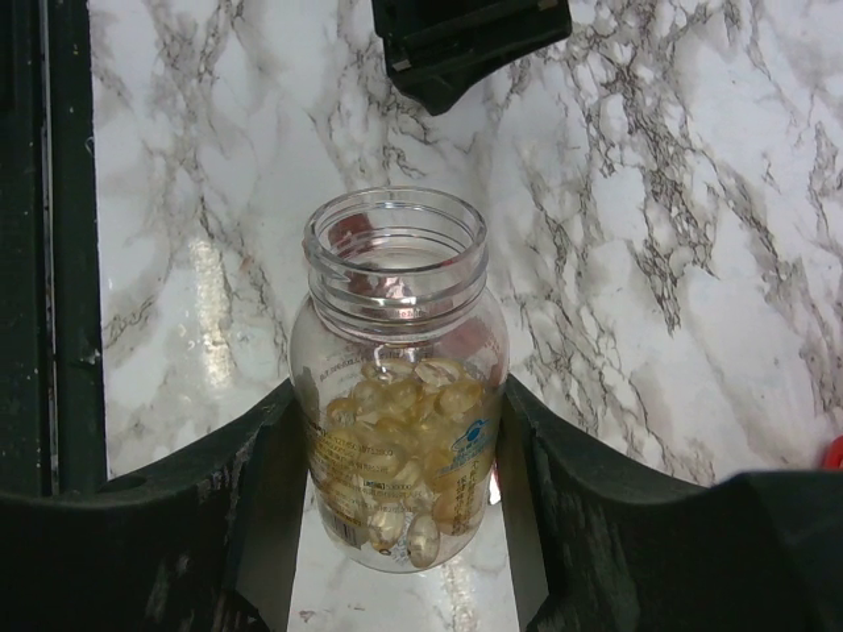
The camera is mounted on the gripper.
**How far is the bottle from where the picture was taken?**
It's roughly 9.7 centimeters from the lens.

**Please check if the bottle's width goes beyond 8 centimeters. Reply YES or NO.**
NO

**Sanity check: how long is the bottle really?**
9.5 centimeters or so.

